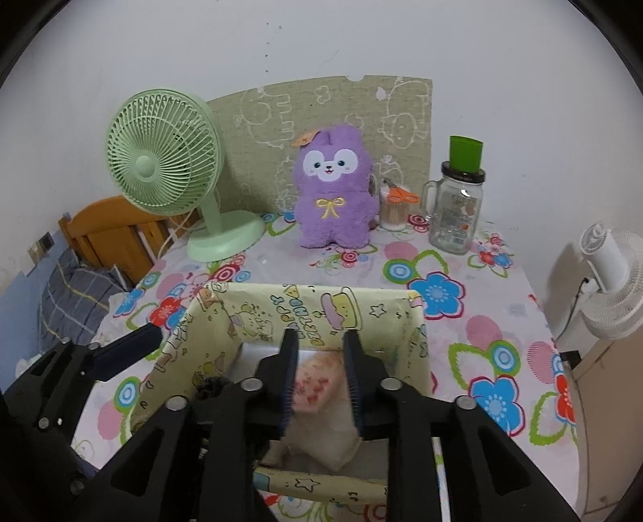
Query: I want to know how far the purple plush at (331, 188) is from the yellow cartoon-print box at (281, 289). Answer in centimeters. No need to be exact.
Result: Approximately 23 centimeters
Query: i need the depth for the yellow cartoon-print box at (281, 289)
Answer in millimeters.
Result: Approximately 209 millimeters
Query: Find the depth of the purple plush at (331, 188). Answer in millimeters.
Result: Approximately 374 millimeters
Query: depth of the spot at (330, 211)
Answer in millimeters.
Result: Approximately 381 millimeters
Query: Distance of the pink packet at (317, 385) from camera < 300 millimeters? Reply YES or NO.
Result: YES
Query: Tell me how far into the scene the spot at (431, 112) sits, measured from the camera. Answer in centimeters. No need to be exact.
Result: Approximately 35 centimeters
